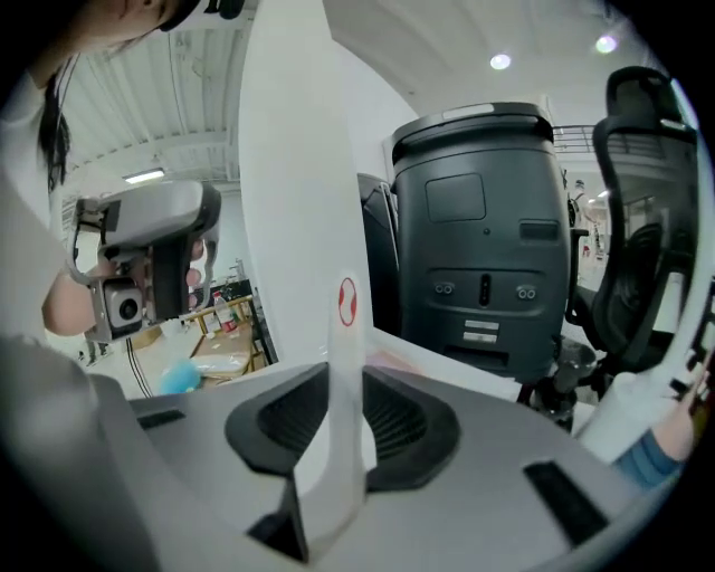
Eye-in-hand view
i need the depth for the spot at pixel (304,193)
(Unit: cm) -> Seen from the camera, the spot at pixel (304,193) lies at a depth of 29.3cm.
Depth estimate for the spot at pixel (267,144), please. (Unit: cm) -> The spot at pixel (267,144) lies at roughly 23.5cm from the camera.
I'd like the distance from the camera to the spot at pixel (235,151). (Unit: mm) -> Seen from the camera, the spot at pixel (235,151) lies at a depth of 1726mm.
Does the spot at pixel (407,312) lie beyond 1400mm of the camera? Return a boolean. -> False
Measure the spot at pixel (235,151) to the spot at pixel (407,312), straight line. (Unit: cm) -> Straight-line distance, the spot at pixel (235,151) to the spot at pixel (407,312): 291.5cm.
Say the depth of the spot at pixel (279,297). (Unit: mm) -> The spot at pixel (279,297) has a depth from the camera of 297mm.
